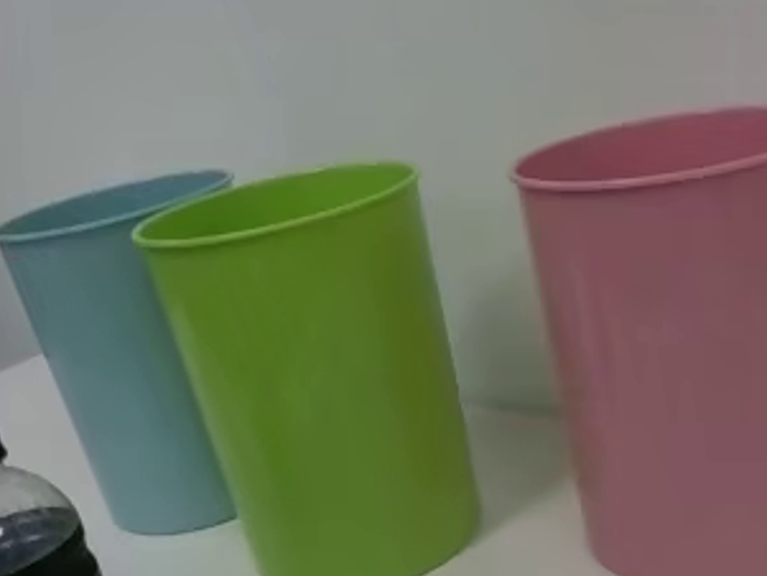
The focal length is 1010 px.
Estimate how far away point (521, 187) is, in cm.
49.9
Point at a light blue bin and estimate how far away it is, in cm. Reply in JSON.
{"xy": [121, 345], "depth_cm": 64.9}
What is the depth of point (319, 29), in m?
0.73
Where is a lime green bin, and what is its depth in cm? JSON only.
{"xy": [312, 373], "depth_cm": 53.9}
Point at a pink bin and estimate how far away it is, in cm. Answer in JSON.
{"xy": [694, 345], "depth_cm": 47.5}
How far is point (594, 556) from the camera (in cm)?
58.6
